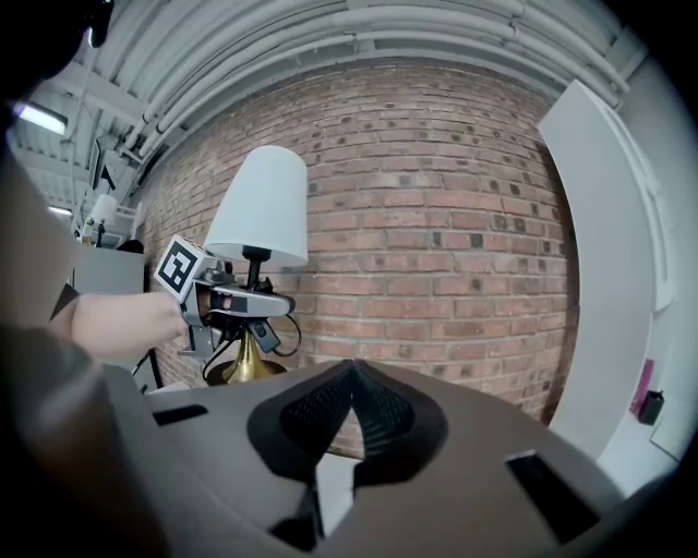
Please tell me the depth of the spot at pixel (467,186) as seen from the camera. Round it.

15 inches

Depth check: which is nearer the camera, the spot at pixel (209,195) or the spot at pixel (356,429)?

the spot at pixel (356,429)

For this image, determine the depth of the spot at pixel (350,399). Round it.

4 inches

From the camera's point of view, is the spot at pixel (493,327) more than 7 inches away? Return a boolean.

true

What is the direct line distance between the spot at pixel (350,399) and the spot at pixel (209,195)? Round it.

38 inches

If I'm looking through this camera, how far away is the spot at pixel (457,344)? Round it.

15 inches

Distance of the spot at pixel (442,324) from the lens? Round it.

15 inches

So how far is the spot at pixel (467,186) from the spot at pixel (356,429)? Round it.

32 inches

